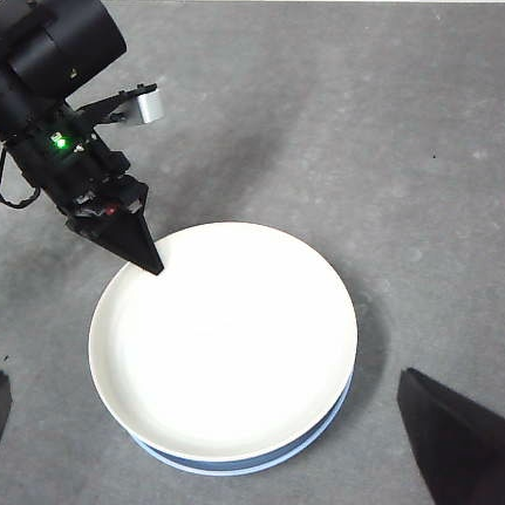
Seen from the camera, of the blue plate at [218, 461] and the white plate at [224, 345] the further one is the white plate.
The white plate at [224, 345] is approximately 20.2 centimeters in width.
